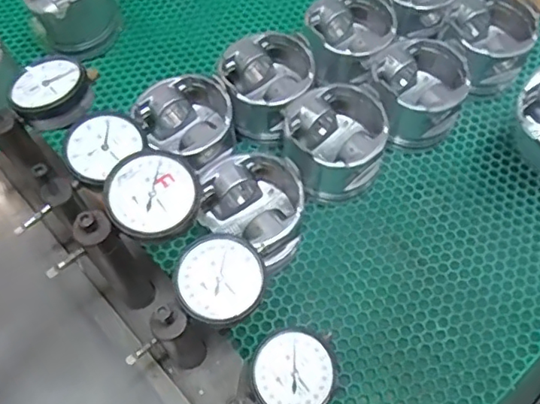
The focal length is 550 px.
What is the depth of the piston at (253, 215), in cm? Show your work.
Edges: (269, 154), (269, 274)
Real size ≈ 11.6 cm
Size in pixels = 274 - 154 = 120 px
Depth = focal length × real size / size in pixels = 550 × 11.6 / 120 = 53.2 cm
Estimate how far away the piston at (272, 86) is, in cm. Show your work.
Edges: (266, 31), (266, 142)
Real size ≈ 12.3 cm
Size in pixels = 142 - 31 = 111 px
Depth = focal length × real size / size in pixels = 550 × 12.3 / 111 = 60.9 cm
